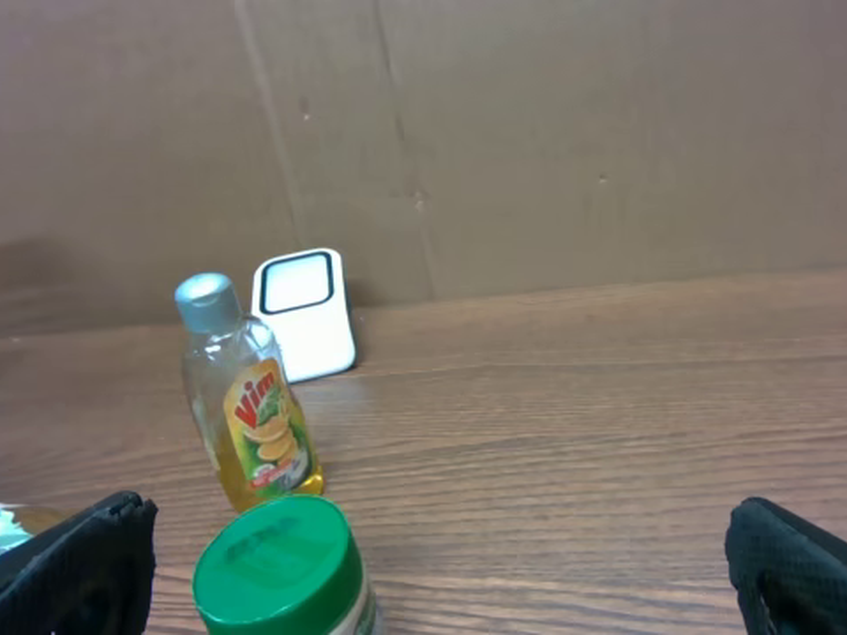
For the fingers to line up with the jar at [281, 582], the hand should shift 7 cm left.
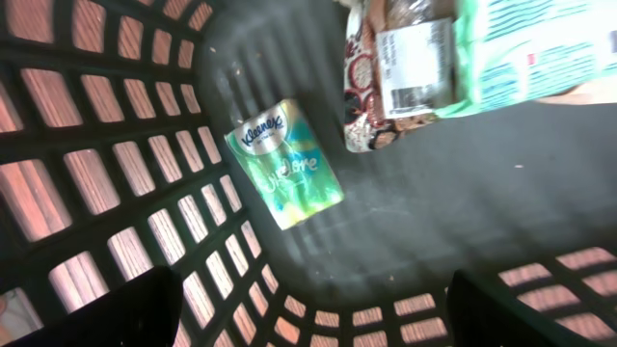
For the fingers to line up with the green packet at [273, 145], the hand should shift 2 cm left.
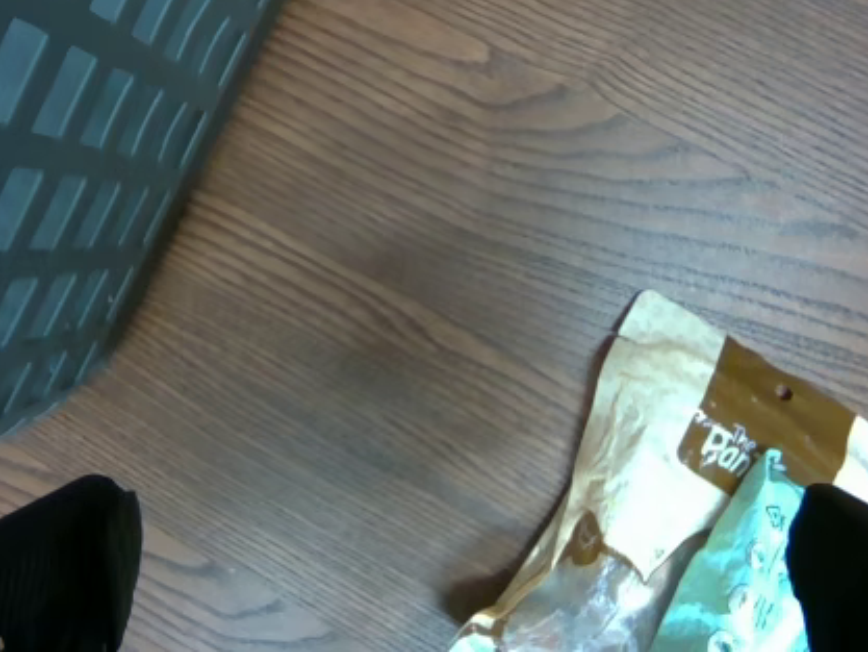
For the fingers to line up with the snack bag at [696, 405], the hand should shift 10 cm right.
